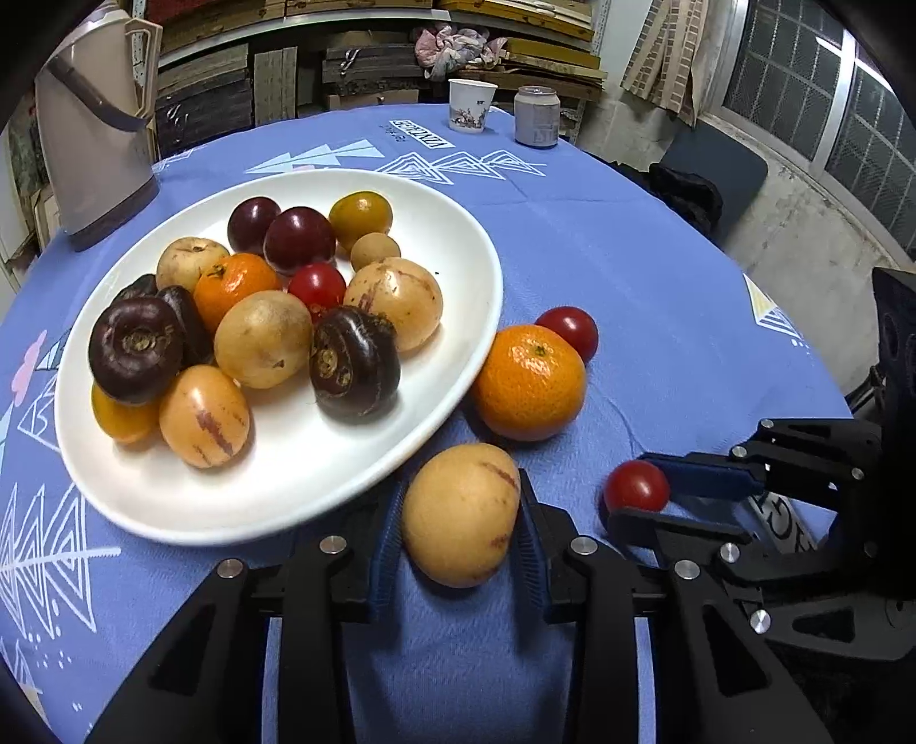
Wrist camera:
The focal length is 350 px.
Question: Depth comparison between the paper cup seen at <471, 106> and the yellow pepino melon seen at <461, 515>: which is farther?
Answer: It would be the paper cup.

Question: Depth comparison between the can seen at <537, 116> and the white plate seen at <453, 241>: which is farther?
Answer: It would be the can.

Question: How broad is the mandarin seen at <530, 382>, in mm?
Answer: It measures about 41 millimetres.

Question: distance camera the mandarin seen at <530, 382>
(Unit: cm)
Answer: Roughly 12.2 centimetres.

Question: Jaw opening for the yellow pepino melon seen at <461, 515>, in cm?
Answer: Roughly 3.2 centimetres.

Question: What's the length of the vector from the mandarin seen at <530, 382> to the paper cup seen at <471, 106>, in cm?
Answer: 48.0 centimetres

